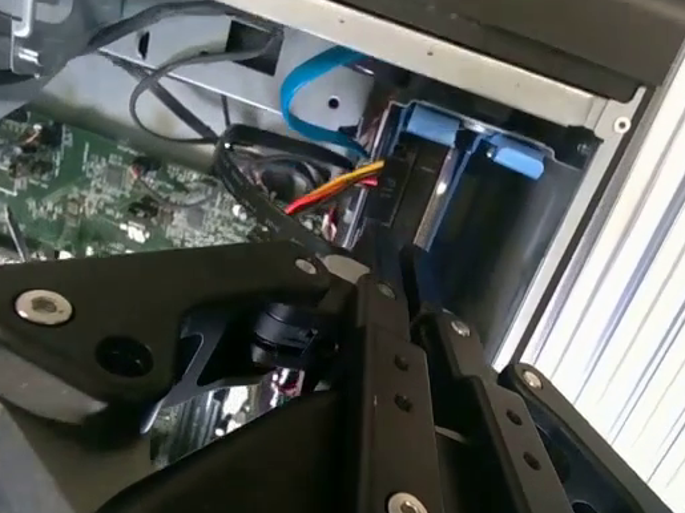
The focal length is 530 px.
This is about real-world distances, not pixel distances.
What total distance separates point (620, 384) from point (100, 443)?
384 mm

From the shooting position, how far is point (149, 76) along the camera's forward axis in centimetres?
24.8

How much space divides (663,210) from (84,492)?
359mm

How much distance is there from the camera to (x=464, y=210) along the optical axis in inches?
13.16

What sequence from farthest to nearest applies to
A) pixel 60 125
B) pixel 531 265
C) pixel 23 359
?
pixel 60 125 → pixel 531 265 → pixel 23 359

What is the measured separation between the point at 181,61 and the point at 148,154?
0.393 feet

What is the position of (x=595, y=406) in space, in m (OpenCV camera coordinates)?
(0.187, 0.111, 0.373)

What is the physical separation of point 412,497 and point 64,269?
6.0 centimetres

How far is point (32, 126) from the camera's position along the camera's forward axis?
35.5cm

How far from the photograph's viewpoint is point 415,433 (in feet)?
0.248

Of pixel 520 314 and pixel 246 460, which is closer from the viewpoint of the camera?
pixel 246 460

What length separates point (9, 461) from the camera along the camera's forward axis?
2.60 inches

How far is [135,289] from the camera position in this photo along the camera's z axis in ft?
0.274

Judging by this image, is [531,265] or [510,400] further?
[531,265]

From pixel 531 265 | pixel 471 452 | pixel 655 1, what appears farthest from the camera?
pixel 531 265

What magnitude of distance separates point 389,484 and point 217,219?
30.5 centimetres

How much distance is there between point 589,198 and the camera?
0.167 meters

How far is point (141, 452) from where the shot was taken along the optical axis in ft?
0.226

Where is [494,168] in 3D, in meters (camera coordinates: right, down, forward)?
(0.093, -0.054, 0.320)

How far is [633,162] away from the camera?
321 millimetres

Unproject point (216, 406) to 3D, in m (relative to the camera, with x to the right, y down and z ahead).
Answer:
(-0.094, 0.112, 0.394)

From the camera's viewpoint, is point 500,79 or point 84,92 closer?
point 500,79

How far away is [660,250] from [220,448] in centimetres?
34.8
